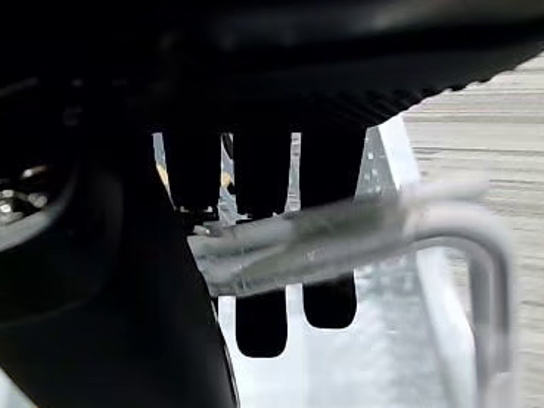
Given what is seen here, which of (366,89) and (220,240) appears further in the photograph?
(220,240)

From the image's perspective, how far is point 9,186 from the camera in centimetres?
5.3

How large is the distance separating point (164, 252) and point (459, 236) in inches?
2.68

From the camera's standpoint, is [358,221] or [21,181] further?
[358,221]

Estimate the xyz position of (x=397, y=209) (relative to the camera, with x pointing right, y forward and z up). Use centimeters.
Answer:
(2.5, 9.1, -0.2)

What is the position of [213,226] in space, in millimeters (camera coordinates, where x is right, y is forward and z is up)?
(-12, 90, -5)

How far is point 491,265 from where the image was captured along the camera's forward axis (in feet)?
0.352

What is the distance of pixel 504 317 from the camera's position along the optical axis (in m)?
0.117

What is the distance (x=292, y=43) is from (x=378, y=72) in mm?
11

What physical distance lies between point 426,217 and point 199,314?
52 mm

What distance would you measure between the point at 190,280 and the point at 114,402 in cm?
2.3

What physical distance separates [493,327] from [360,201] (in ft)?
0.190

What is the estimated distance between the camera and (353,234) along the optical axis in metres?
0.087

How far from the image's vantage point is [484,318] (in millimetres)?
117

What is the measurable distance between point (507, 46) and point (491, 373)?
105 mm

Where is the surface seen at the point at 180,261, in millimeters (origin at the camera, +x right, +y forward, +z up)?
(-13, 63, -8)

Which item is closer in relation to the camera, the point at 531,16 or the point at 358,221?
the point at 531,16

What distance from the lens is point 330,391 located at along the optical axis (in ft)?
1.180

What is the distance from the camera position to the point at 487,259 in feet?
0.349

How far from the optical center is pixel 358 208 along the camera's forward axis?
9.0cm

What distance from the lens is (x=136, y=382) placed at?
0.203ft
